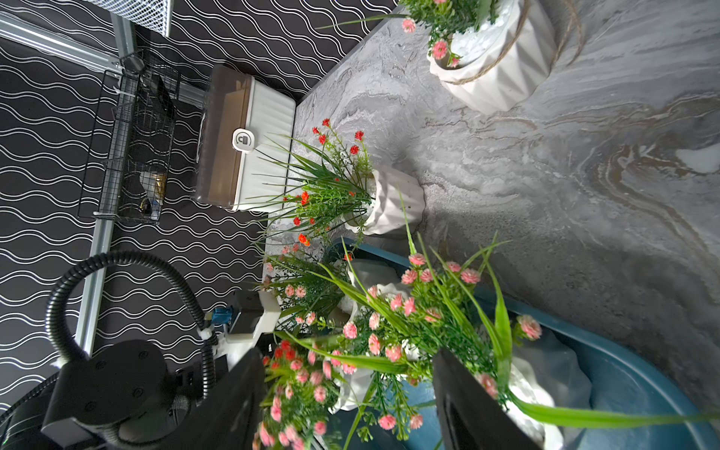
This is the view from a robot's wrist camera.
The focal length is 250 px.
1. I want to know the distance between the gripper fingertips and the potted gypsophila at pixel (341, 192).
18.7 cm
